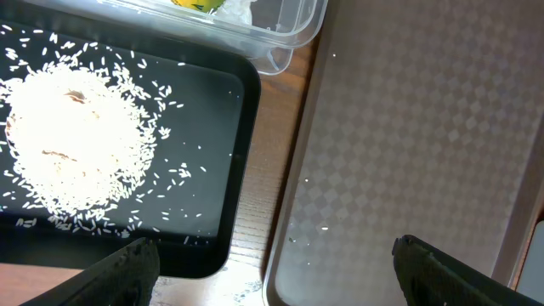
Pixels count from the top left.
Ignoring sideways offset, the black tray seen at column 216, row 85 is ahead of the fingertips along the gripper's axis by 7 inches.
Relative to the gripper, the black tray is on the left.
In the camera picture, the jaws need to travel toward the black tray by going up.
